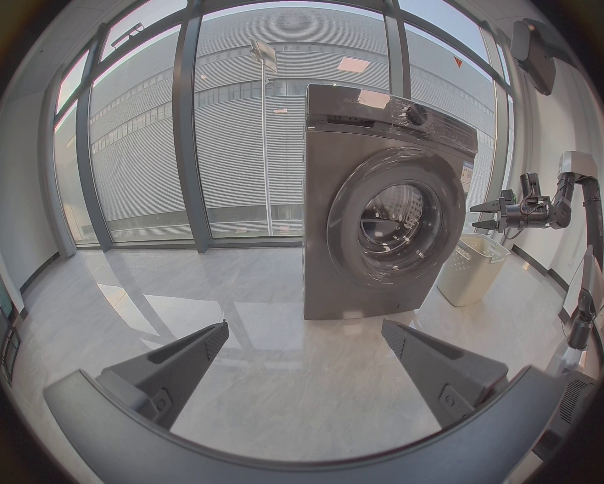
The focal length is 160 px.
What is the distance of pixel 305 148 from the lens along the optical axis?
371 mm

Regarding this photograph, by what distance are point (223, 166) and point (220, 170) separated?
3.9 cm

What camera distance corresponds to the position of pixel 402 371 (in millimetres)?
451

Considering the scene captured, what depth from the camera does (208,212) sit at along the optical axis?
1203mm

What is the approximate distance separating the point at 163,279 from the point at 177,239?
0.516 metres

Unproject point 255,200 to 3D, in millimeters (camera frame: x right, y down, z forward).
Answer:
(-347, -304, 1176)

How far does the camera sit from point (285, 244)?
4.226ft

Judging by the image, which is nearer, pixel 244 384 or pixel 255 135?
pixel 244 384

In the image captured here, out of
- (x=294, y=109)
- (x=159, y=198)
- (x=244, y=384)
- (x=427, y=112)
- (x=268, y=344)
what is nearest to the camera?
(x=427, y=112)

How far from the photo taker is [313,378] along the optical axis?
0.465 m

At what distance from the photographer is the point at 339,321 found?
68.8cm

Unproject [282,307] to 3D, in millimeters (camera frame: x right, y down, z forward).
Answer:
(-96, 327, 760)

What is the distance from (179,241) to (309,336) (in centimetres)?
136.8

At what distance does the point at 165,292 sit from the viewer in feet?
2.577

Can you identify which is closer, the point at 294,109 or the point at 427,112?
the point at 427,112

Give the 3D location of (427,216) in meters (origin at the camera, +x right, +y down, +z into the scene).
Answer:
(0.440, -0.085, 0.478)

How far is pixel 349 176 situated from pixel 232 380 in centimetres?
76.4

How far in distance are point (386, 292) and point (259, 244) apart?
3.226 ft

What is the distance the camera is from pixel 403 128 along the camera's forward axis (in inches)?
12.88

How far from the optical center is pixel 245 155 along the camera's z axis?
101.7 cm

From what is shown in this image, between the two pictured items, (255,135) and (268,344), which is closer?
(268,344)

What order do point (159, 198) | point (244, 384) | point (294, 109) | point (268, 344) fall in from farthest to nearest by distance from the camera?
point (159, 198)
point (294, 109)
point (268, 344)
point (244, 384)

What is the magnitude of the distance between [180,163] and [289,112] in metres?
0.798
